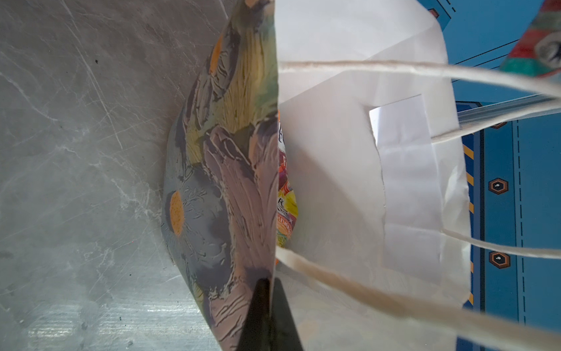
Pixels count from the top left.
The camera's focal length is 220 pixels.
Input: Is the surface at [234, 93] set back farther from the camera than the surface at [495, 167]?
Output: No.
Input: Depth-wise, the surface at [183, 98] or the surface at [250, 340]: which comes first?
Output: It looks like the surface at [250, 340] is nearer.
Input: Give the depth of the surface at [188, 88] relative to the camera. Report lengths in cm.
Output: About 30.5 centimeters from the camera.
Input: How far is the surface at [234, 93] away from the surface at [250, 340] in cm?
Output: ~8.3 centimeters
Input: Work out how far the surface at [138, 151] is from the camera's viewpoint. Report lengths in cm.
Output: Its depth is about 27.1 centimeters.
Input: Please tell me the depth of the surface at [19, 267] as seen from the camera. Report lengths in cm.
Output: About 21.4 centimeters.
